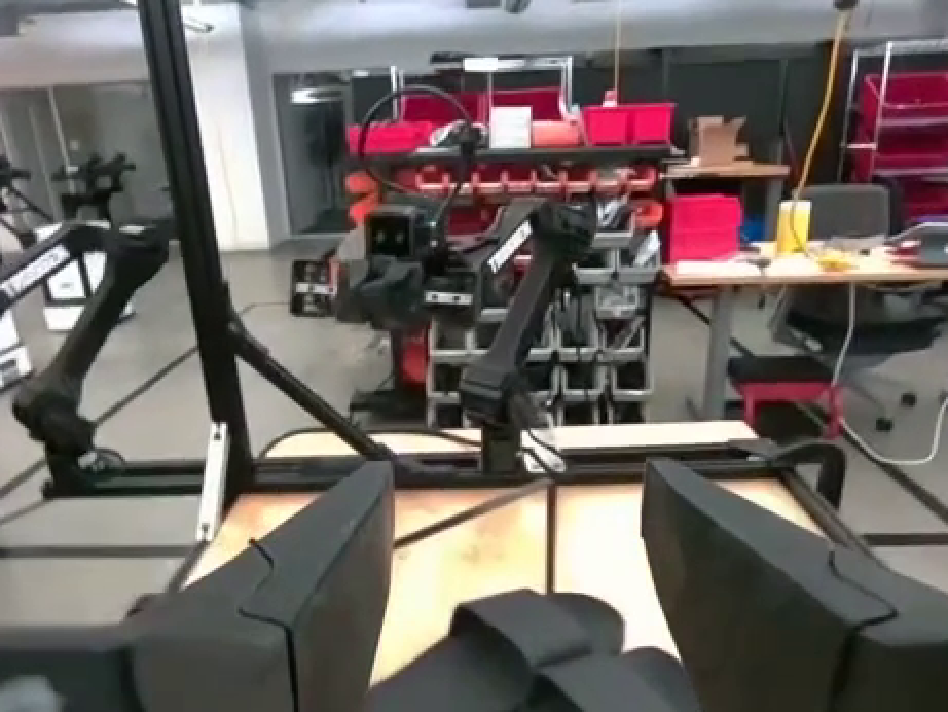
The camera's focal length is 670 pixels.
Q1. Estimate the left/right move needed to align the gripper with the black slide at (523, 630). Use centimetres. Format: JSON Count right as positive.
A1. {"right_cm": 4.1}

Q2. wrist camera vertical offset from the tool axis to the black slide at (523, 630)
Use centimetres. Format: JSON Use signs: + is up.
A2. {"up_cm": -28.9}

